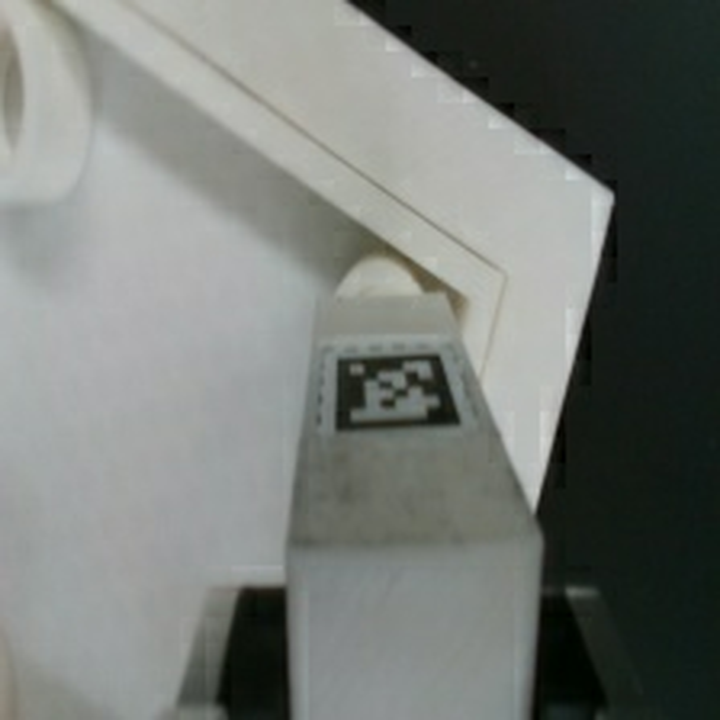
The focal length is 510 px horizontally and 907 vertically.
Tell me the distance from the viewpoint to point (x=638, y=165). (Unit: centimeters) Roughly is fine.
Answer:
Maybe 15 centimeters.
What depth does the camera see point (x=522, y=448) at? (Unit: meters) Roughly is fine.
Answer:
That's 0.14 meters.
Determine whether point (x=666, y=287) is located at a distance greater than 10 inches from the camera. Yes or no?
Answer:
No
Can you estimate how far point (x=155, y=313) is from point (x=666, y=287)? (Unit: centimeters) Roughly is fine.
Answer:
Roughly 16 centimeters.
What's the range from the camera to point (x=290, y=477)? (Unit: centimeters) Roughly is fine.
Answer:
Its depth is about 17 centimeters.
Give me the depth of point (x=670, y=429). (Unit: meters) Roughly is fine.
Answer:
It's about 0.16 meters away.
